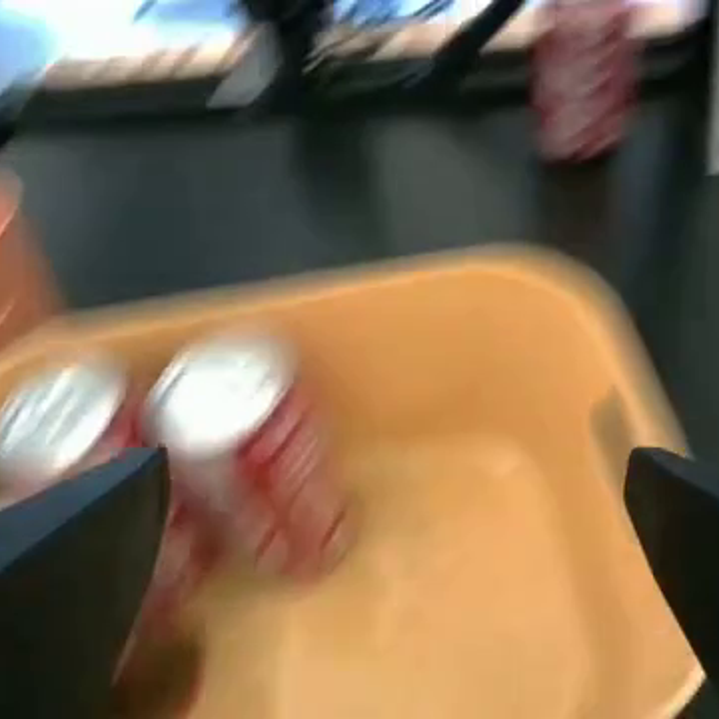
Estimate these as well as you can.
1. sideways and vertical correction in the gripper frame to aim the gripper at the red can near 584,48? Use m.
right by 0.155 meters, up by 0.109 meters
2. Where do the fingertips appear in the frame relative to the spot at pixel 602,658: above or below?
above
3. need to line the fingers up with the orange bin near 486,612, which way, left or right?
right
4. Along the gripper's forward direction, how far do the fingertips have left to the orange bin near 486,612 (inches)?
5.7 inches
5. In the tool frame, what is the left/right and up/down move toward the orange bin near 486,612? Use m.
right by 0.057 meters, down by 0.154 meters
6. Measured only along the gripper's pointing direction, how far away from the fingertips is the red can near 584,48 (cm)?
39.0 centimeters
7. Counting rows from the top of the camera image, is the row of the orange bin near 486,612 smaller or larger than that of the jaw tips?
larger
